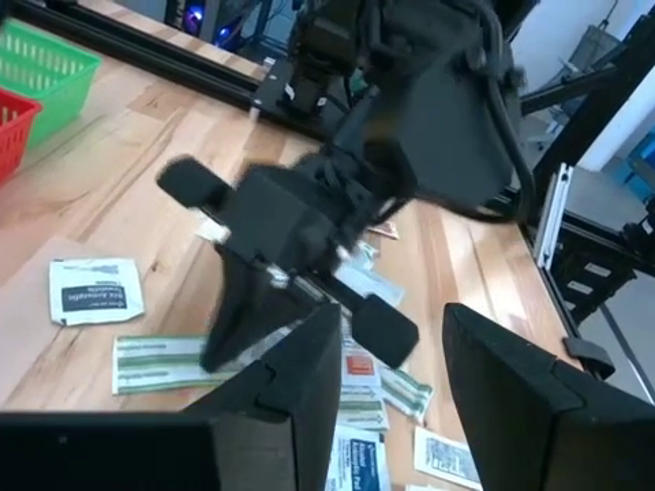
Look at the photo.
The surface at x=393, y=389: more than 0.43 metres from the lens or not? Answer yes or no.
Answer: no
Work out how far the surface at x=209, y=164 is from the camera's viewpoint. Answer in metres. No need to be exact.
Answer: roughly 0.47 metres
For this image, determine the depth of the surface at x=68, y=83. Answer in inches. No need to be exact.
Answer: roughly 15 inches
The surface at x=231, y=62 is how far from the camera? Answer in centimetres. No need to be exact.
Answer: roughly 70 centimetres
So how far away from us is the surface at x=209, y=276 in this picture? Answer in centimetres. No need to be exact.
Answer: roughly 35 centimetres
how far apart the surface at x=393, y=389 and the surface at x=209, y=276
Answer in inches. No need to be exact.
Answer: roughly 7 inches
